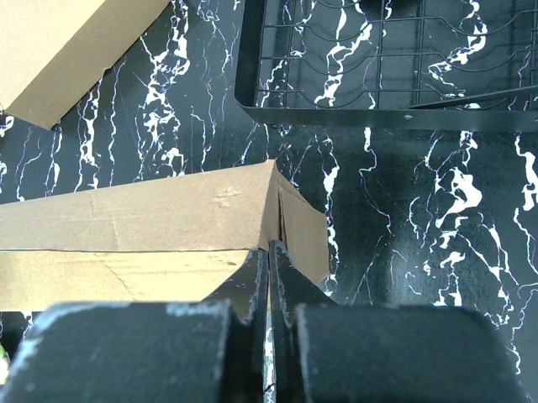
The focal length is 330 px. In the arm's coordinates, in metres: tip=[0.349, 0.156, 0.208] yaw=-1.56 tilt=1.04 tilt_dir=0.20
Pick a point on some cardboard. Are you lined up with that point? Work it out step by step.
Cardboard: pixel (59, 49)
Going straight down, the gripper lands at: (328, 249)
Offset right in the picture ≈ -0.294 m
Offset up in the picture ≈ 0.233 m
Picture right, in the arm's axes = (cos(yaw), sin(yaw)) = (cos(-1.56), sin(-1.56)) = (0.011, -1.000)
Picture up, in the arm's axes = (-sin(yaw), cos(yaw)) = (1.000, 0.011)
Move = offset right × picture right + offset up × picture up = -0.294 × (0.011, -1.000) + 0.233 × (1.000, 0.011) = (0.230, 0.297) m
Goal = tip + move = (0.349, 0.156) + (0.230, 0.297) = (0.579, 0.453) m
Distance to move = √(0.230² + 0.297²) = 0.376 m
Lined up (within 0.02 m)? 0.376 ≥ 0.02, so no
